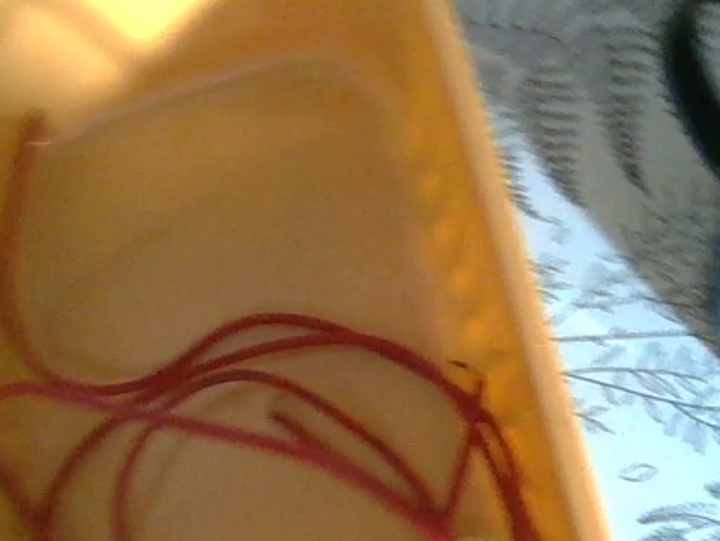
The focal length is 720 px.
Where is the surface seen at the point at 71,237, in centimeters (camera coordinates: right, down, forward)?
(-9.6, -1.1, 23.2)

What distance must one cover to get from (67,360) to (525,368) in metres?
0.146

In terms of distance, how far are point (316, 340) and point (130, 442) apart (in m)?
0.065

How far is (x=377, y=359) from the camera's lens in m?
0.208

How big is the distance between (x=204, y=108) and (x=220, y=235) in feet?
0.149

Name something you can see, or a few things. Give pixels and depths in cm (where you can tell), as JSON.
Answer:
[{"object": "orange tray", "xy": [181, 63], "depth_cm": 23.5}, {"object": "red cable", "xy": [272, 442]}]

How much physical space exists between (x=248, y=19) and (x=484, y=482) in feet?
0.507

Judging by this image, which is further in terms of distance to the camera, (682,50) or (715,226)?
(715,226)

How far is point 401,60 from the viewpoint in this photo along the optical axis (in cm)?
21.6

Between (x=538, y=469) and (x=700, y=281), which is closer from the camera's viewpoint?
(x=538, y=469)

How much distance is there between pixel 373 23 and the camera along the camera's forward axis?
22.0 centimetres

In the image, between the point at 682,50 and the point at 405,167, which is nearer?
the point at 682,50

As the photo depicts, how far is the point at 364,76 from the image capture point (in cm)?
23.2

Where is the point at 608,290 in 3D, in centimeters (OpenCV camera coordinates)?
(6.9, 0.6, 20.7)

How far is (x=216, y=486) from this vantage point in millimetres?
205

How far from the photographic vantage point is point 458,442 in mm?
199

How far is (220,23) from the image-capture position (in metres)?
0.224

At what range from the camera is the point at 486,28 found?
233 mm
